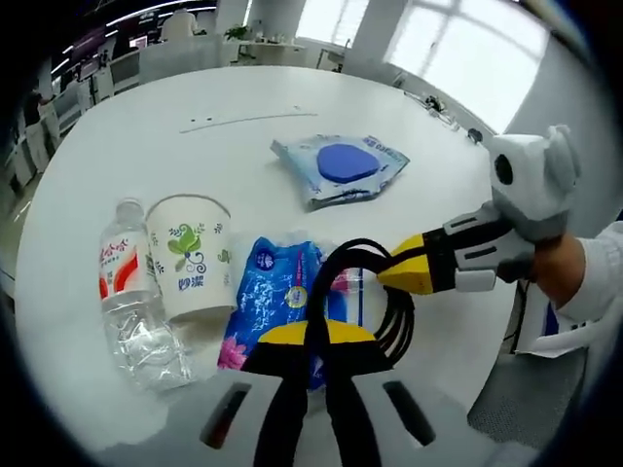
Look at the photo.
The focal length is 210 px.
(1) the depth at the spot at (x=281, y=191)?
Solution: Approx. 9.5 inches.
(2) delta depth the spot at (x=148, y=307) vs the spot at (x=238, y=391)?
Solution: Approx. 1.7 inches.
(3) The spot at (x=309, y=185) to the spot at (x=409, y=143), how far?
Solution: Approx. 14.9 inches.
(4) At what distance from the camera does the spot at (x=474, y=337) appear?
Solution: Approx. 7.2 inches.
